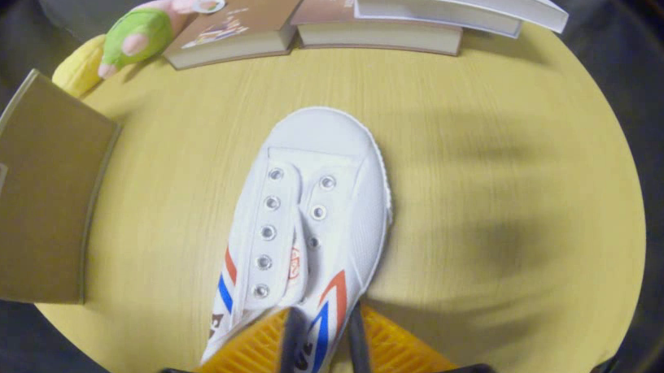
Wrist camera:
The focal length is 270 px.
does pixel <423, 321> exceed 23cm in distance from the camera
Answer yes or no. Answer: No
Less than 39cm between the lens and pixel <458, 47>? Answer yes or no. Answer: Yes
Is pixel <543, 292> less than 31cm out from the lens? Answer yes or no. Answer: Yes
